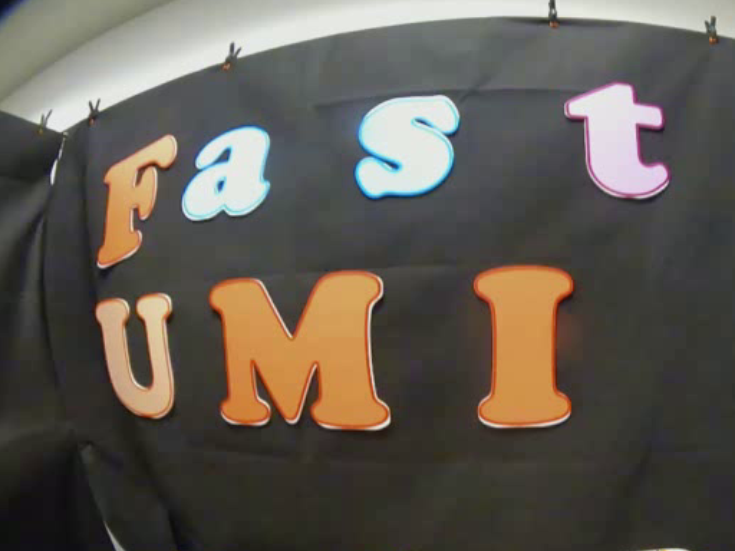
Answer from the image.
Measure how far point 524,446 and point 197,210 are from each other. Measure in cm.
around 85.7 centimeters

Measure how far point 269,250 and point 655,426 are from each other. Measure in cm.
around 81.3 centimeters

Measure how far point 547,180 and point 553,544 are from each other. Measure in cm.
around 78.0 centimeters

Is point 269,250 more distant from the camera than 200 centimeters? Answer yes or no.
no

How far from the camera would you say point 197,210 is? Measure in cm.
around 95.3 centimeters

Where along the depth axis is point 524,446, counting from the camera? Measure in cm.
around 70.7 centimeters

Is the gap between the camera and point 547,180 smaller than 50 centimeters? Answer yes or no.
no

